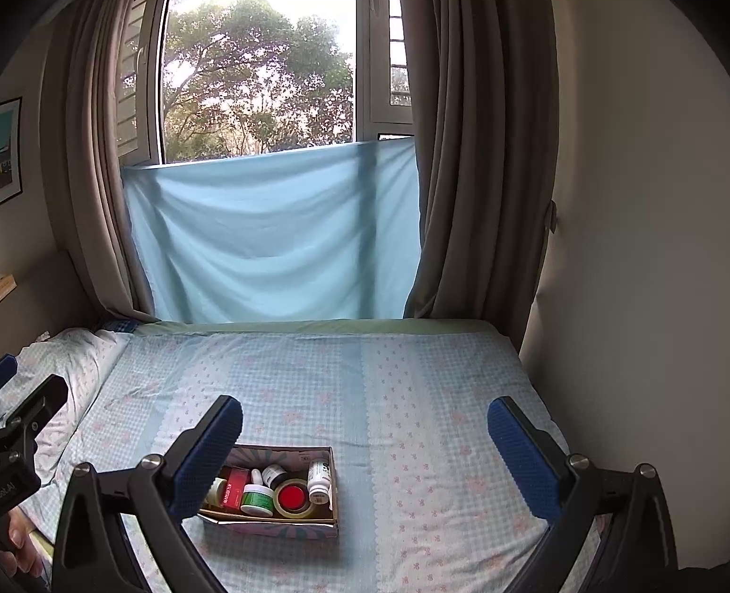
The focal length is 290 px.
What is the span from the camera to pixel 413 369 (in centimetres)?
84.5

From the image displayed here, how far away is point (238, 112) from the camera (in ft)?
2.928

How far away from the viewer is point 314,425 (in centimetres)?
67.4

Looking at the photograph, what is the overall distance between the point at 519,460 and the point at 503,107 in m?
0.953

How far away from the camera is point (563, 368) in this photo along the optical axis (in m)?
0.801

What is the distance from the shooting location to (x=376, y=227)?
3.653 ft

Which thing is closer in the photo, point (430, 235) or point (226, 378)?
point (226, 378)

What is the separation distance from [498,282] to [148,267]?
1589 mm

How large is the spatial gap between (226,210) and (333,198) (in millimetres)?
437

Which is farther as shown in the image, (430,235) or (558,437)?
(430,235)

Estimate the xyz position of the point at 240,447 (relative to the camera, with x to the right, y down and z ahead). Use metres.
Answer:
(-0.268, 0.320, 0.518)

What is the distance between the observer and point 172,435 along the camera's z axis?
0.598m

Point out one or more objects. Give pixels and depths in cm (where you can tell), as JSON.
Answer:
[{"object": "blue checked sheet", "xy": [411, 395], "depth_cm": 75.9}, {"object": "wall", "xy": [646, 277]}]

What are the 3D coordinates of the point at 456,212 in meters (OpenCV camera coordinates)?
(0.283, -0.264, 0.845)

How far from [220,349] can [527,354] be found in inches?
46.51

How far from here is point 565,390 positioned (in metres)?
0.776

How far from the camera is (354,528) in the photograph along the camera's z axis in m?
0.449

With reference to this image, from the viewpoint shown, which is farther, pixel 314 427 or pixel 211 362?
pixel 211 362
